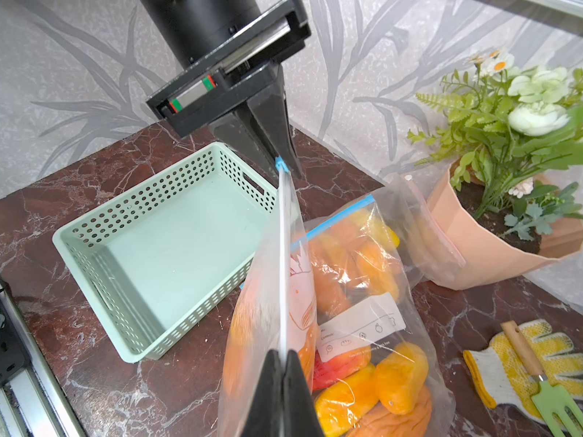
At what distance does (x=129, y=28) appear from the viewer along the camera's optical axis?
56.5cm

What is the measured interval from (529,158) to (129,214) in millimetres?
655

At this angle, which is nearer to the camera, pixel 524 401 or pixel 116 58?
pixel 524 401

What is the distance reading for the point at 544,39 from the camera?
38.0 centimetres

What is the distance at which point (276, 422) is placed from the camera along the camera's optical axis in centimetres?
6.3

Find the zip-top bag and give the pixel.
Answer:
[259,321]

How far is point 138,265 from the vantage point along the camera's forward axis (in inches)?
17.58

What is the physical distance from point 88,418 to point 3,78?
598 millimetres

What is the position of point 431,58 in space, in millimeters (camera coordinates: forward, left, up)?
(476, -262, 281)

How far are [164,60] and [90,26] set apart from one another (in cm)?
17.6

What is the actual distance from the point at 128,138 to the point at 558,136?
816 mm

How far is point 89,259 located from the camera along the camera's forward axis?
43.1cm

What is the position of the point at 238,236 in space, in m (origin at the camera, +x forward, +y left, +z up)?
(0.505, 0.111, -0.035)

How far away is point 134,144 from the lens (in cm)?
61.4

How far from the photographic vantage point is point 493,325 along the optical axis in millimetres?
483

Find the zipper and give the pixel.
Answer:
(283,257)

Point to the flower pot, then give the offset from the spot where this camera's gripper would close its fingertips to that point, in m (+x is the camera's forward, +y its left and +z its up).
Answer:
[486,257], offset (0.287, -0.296, -0.003)

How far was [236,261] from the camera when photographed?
1.563 feet

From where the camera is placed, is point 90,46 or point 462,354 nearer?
point 462,354

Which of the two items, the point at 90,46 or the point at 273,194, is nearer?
the point at 273,194
